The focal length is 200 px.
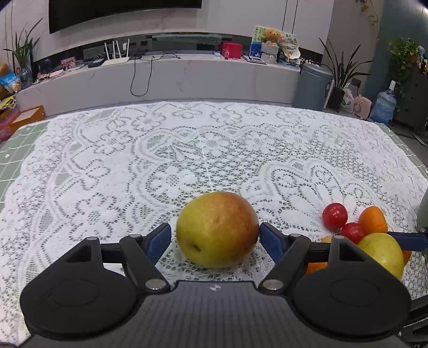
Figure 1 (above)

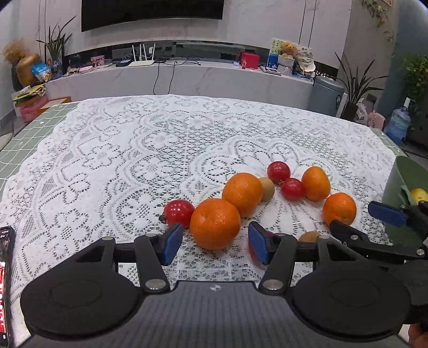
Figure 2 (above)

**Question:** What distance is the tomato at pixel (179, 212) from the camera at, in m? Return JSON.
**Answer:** {"answer_m": 0.181}

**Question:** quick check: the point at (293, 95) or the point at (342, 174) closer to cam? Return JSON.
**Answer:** {"answer": "point at (342, 174)"}

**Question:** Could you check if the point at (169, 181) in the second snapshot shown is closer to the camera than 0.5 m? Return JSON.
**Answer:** {"answer": true}

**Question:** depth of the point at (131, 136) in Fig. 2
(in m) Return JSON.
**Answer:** {"answer_m": 0.316}

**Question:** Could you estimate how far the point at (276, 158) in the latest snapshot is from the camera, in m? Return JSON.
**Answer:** {"answer_m": 0.303}

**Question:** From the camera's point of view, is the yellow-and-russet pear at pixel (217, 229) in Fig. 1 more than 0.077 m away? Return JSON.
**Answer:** {"answer": true}

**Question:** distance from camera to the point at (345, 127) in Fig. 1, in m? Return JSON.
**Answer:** {"answer_m": 0.398}

